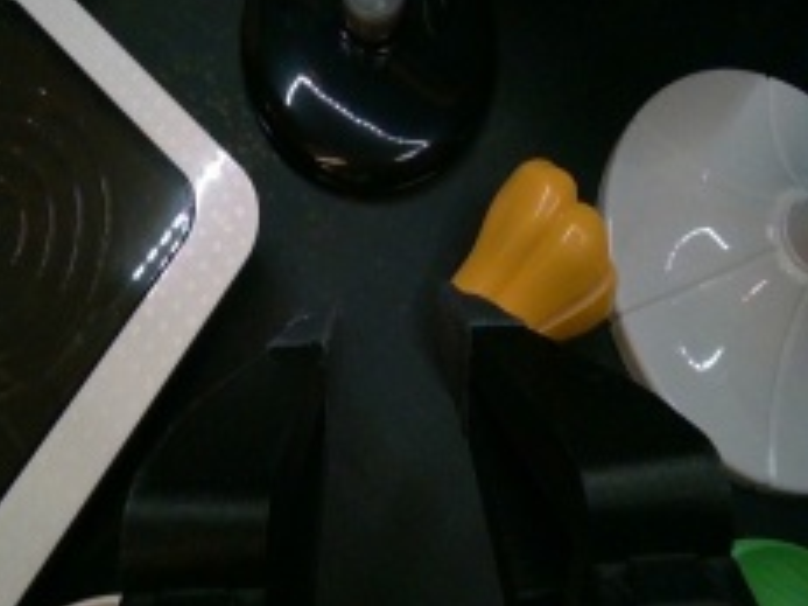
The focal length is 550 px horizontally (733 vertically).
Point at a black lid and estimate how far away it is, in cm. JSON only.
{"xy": [372, 50], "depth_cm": 22.5}
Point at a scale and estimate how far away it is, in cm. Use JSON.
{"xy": [40, 190], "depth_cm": 18.8}
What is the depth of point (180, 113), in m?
0.201
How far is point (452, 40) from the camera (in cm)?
23.2
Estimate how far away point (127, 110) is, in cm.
19.8
